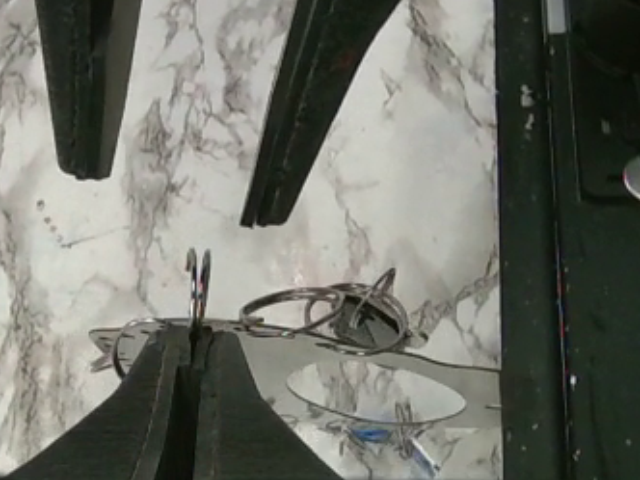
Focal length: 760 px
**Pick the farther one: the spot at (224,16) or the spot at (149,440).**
The spot at (224,16)

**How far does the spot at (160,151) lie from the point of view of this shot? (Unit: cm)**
46.2 centimeters

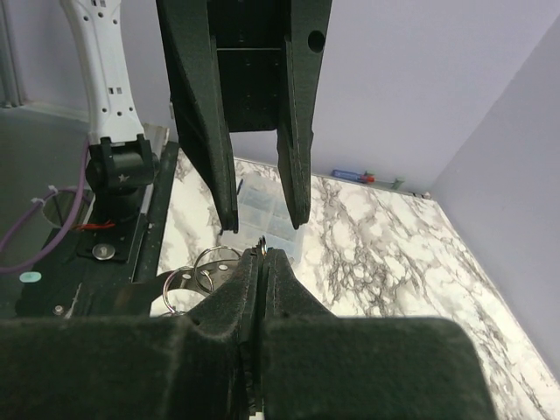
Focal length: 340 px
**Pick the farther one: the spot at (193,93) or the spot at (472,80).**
The spot at (472,80)

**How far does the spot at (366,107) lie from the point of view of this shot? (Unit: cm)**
81.0 centimeters

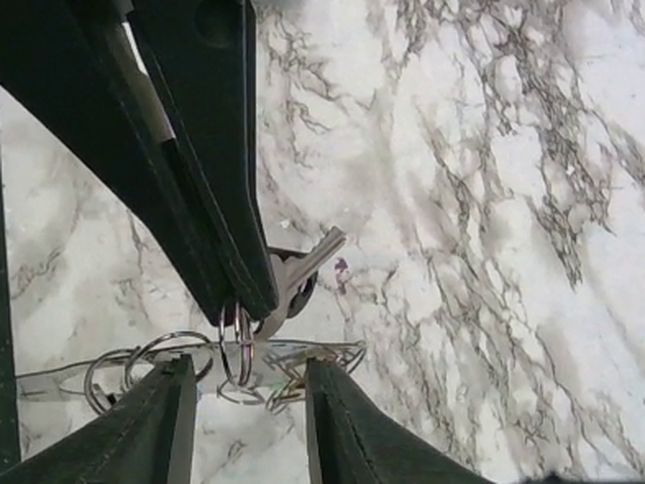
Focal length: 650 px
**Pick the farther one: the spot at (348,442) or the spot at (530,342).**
The spot at (530,342)

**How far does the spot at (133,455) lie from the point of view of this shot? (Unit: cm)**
8.5 centimeters

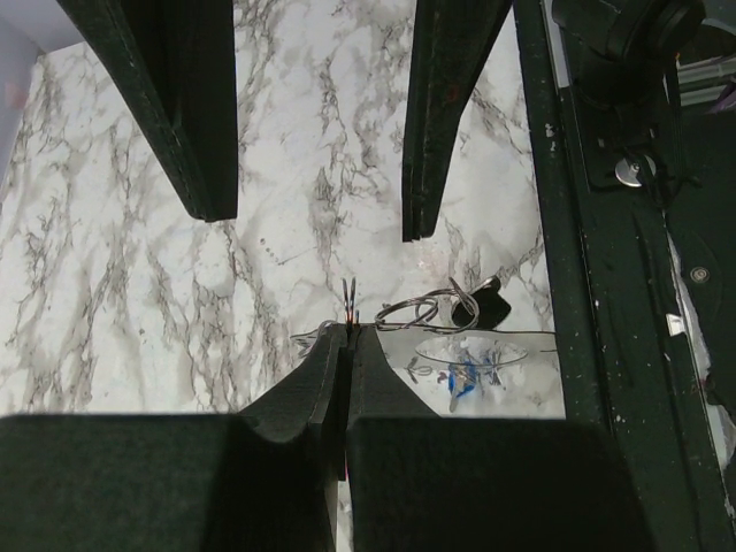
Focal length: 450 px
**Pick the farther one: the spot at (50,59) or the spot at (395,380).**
The spot at (50,59)

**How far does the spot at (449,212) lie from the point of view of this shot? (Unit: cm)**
41.6 centimeters

